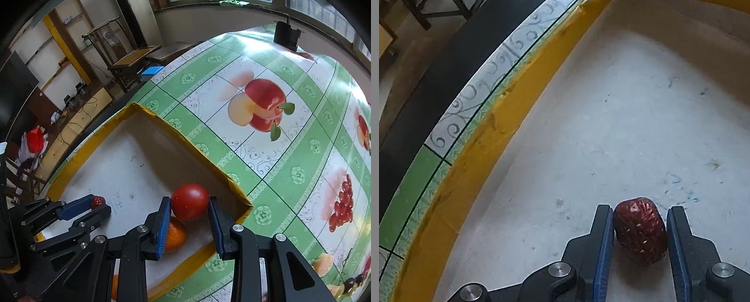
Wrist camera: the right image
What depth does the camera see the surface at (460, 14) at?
1240 mm
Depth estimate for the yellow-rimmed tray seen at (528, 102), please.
131 mm
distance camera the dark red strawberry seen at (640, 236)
107 mm
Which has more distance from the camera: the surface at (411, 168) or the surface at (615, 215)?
the surface at (411, 168)
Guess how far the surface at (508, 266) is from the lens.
132 mm
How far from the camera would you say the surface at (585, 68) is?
151 mm
